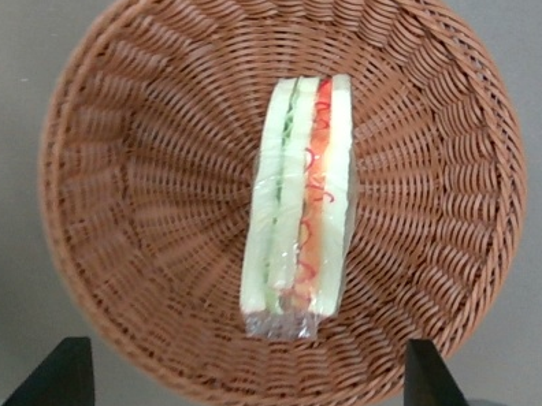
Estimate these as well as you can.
Tell me how to nudge the arm so it's aiming right at the whole basket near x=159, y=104.
left by 7.6cm, up by 6.8cm
Along the approach direction, how far must the gripper still advance to reach the whole basket?
20.8cm
